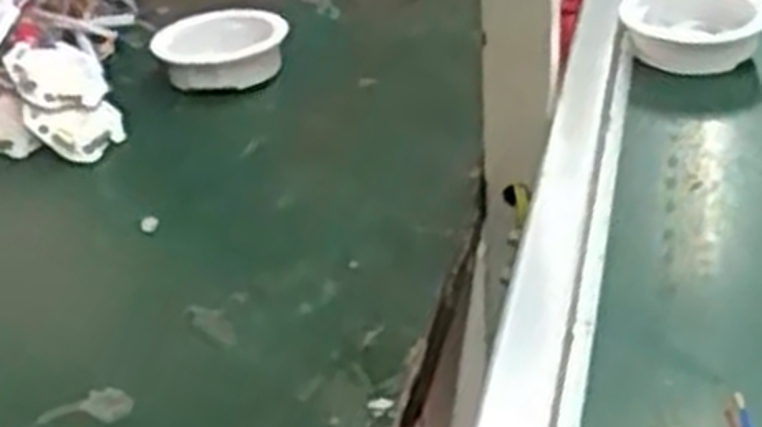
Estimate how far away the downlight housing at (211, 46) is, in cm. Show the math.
Endpoints: (149, 46), (287, 38)
Physical size ~ 7.6 cm
Size in pixels = sqrt((287 - 149)**2 + (46 - 38)**2) = 138 px
Focal length ~ 1290 px
Distance from the camera = focal length * physical size / size in pixels = 1290 * 7.6 / 138 = 71.0 cm
